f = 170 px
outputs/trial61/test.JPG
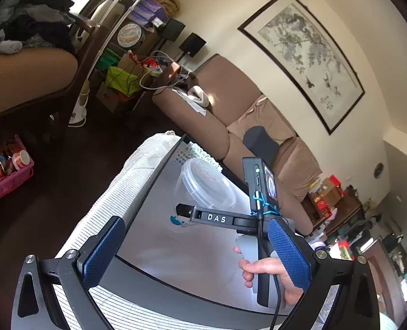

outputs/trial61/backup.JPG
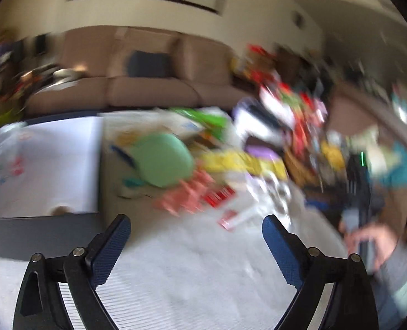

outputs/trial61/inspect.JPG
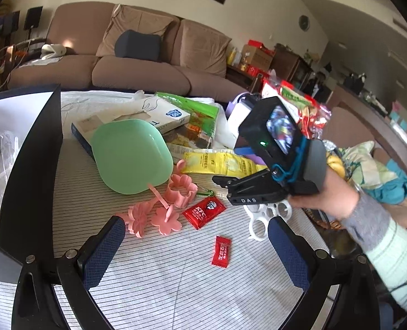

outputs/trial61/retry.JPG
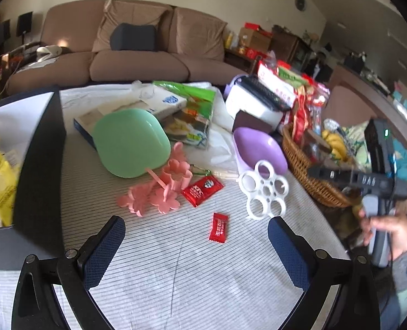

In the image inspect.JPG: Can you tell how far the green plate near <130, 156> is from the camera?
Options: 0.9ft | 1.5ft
0.9ft
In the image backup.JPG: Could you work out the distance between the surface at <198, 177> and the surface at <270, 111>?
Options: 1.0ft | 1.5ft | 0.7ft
1.5ft
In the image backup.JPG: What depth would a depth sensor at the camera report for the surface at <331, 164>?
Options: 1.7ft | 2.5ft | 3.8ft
1.7ft
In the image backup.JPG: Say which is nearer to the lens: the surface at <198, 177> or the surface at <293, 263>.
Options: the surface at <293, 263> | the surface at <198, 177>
the surface at <293, 263>
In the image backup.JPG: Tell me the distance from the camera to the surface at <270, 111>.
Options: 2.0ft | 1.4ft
2.0ft
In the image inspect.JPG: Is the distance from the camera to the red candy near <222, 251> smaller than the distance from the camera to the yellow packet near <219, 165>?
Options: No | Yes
Yes
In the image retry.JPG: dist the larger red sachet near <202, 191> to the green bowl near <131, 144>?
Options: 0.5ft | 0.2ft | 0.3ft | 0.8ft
0.5ft
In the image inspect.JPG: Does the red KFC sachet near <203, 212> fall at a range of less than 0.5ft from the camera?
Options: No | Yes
No
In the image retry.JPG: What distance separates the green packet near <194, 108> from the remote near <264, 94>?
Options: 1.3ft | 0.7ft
0.7ft
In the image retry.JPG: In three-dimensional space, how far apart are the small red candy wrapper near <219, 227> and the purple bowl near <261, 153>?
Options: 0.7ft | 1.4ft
0.7ft
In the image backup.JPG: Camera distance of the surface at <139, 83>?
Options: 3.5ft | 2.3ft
3.5ft
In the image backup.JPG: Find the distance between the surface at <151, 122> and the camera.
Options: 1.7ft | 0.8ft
1.7ft
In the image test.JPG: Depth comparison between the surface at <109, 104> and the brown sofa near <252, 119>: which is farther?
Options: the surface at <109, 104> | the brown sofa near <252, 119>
the brown sofa near <252, 119>
